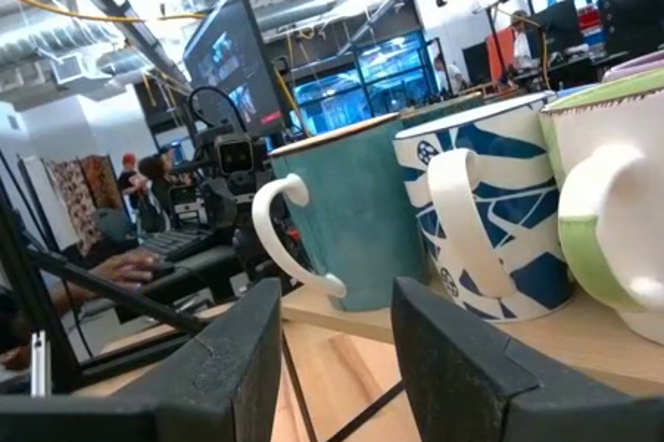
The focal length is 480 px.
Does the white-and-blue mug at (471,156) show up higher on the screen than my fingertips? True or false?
true
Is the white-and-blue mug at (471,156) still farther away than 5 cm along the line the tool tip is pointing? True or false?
true
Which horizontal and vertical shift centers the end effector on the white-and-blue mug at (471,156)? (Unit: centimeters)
right by 6.9, up by 0.4
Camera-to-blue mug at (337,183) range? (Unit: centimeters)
29.6
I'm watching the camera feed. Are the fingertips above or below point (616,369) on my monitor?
above
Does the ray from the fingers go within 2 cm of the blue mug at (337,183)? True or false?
false
